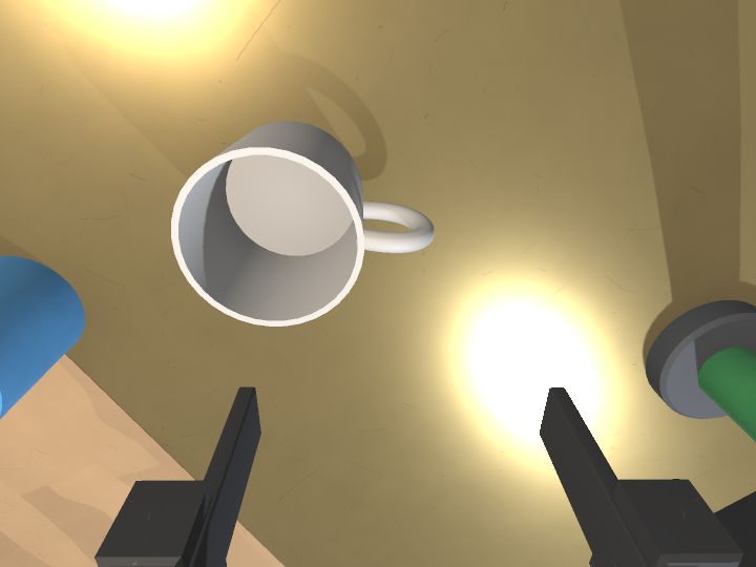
how much further forward from fingertips to the mug @ x=282, y=226
Report lengths in centimetres. Answer: 16.4cm
Distance, please: fingertips to the surface at x=740, y=334. Report lengths in centimetres. Answer: 29.2cm
What is the forward (approach-axis) distance from the jaw tips to the surface at x=77, y=104? Report lengths in centimetres. Answer: 16.7cm
In order to align with the mug @ x=282, y=226, should the arm translate left or right? Answer: left
Tell me whether the surface at x=289, y=217 is left or right of the end effector. Answer: left
